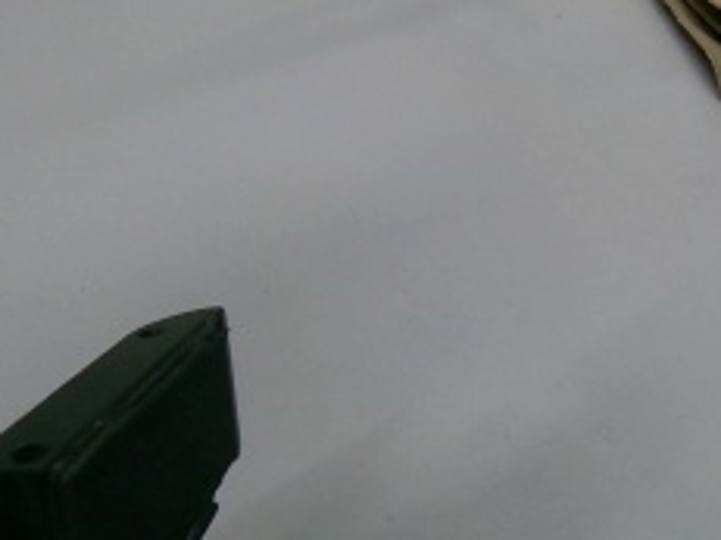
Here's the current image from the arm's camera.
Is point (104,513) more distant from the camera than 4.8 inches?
No.
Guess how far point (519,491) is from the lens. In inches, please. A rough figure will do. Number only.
5
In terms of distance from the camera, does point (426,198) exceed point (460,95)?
No.
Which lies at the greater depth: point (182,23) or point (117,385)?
point (182,23)
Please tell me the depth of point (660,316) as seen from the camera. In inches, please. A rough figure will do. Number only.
6
